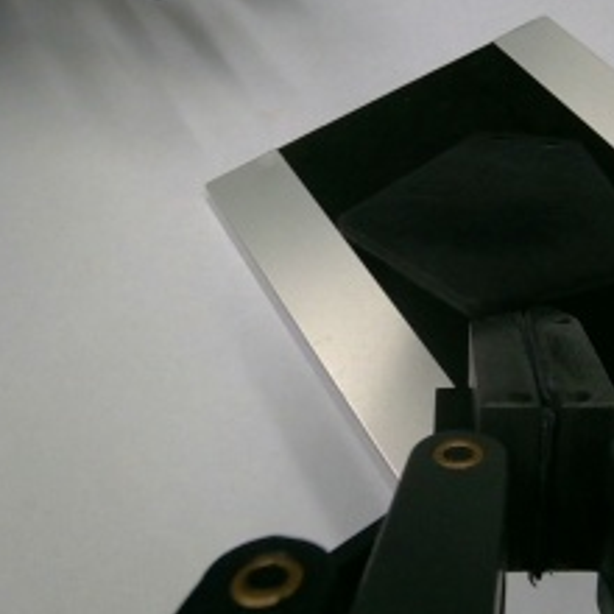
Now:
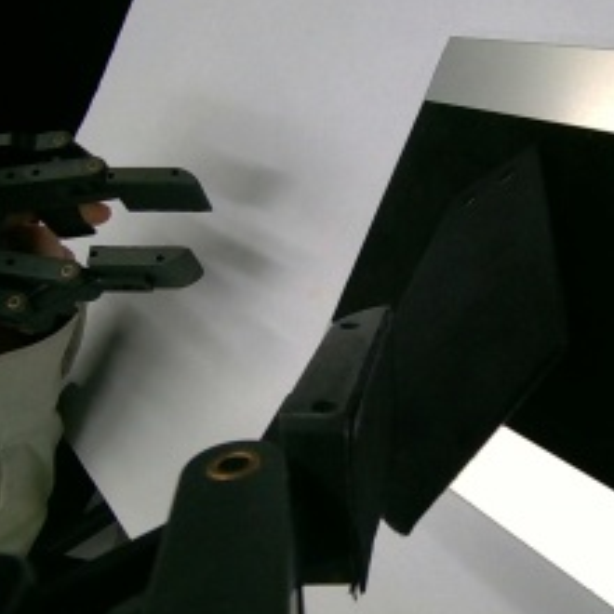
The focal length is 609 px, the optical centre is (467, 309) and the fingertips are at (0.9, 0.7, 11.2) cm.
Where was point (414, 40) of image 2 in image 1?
out of view
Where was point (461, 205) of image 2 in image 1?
[491, 139]
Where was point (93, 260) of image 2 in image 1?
out of view
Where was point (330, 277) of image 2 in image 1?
[298, 113]
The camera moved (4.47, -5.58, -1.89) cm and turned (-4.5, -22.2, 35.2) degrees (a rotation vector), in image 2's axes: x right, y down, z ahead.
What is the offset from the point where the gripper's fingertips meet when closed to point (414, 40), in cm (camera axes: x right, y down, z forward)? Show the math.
In image 1: out of view, so can't triangulate
Depth ≈ 27.0 cm
Right of the camera = (x − centre x) × depth ÷ focal length = (414 − 467) × 27.0 ÷ 609 = -2.3 cm
Down from the camera = (y − centre y) × depth ÷ focal length = (40 − 309) × 27.0 ÷ 609 = -11.9 cm
Offset = (right, down, depth) − fingertips = (-2.3, -11.9, 27.0) − (0.9, 0.7, 11.2) = (-3.2, -12.6, 15.8) cm
Between the fingers? no
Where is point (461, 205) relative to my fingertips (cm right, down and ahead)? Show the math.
In image 1: (491, 139)
Lens distortion: small
Corrected for the turn = (491, 139) rotated by (4.5, 22.2, -35.2) degrees = (599, 22)
Disparity in y = 22 − 205 = -183 px
Pixels from centre = 22 − 309 = -287 px
Depth = (focal length × move down − pixels from centre × move ahead) ÷ disparity = (609 × (-5.58) − (-287) × (-1.89)) ÷ (-183) = (-3398.22 − 542.43) ÷ (-183) = -3940.65 ÷ (-183) = 21.5 cm
Right of the camera = (x − centre x) × depth ÷ focal length = (461 − 467) × 21.5 ÷ 609 = -0.2 cm
Down from the camera = (y − centre y) × depth ÷ focal length = (205 − 309) × 21.5 ÷ 609 = -3.7 cm
Offset = (right, down, depth) − fingertips = (-0.2, -3.7, 21.5) − (0.9, 0.7, 11.2) = (-1.1, -4.4, 10.3) cm
Between the fingers? no
